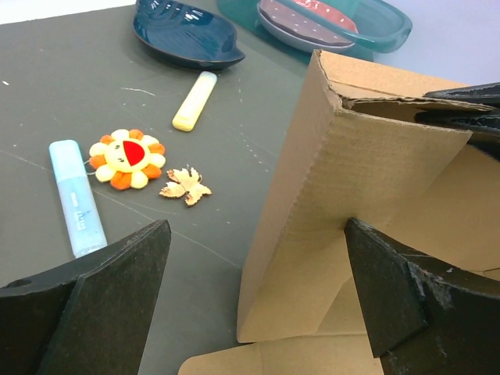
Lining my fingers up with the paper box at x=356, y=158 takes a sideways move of 0.038 m right.
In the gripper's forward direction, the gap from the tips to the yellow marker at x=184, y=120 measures 0.194 m.
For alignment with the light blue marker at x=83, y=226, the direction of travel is left.
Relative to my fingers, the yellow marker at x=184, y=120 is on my left.
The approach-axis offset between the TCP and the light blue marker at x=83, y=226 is 0.045 m.
